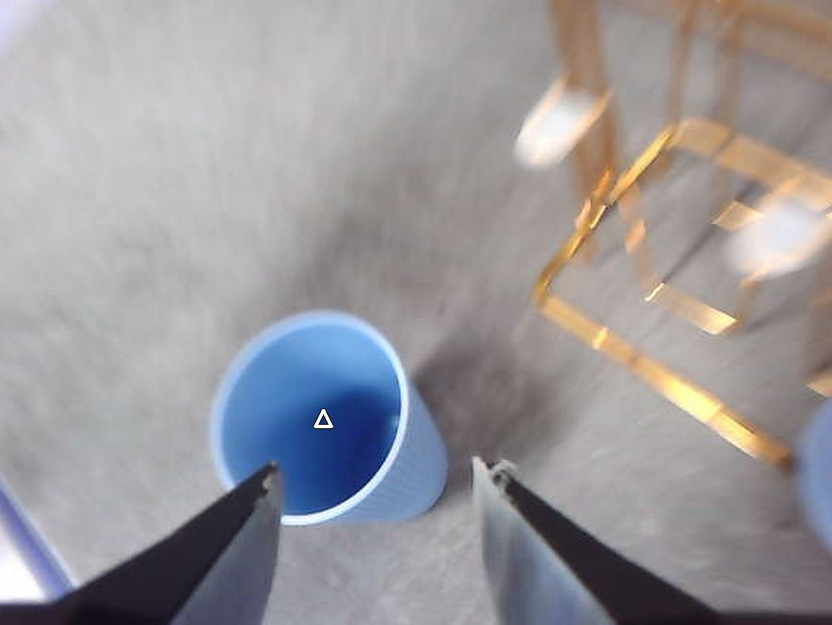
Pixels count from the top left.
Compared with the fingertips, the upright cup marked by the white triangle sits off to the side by 3.2 centimeters to the left.
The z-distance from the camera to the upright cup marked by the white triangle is 32.1 centimeters.
